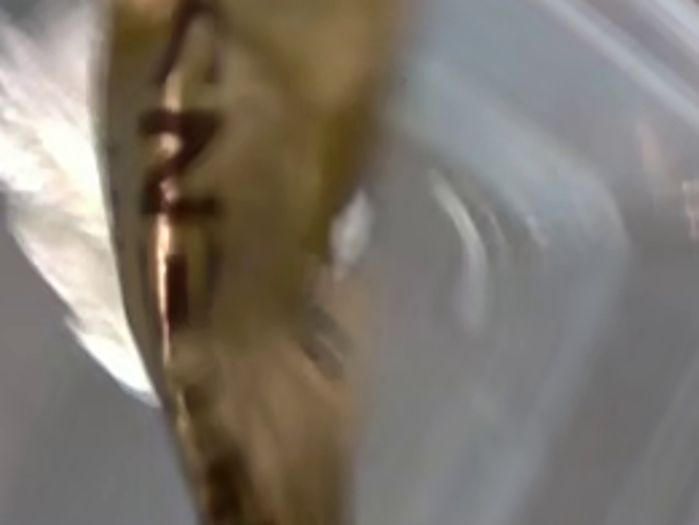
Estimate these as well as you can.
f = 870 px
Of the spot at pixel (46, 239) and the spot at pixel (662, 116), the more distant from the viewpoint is the spot at pixel (662, 116).
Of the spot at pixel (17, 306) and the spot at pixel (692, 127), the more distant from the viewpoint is the spot at pixel (692, 127).
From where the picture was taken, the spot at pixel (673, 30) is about 28.3 cm away.
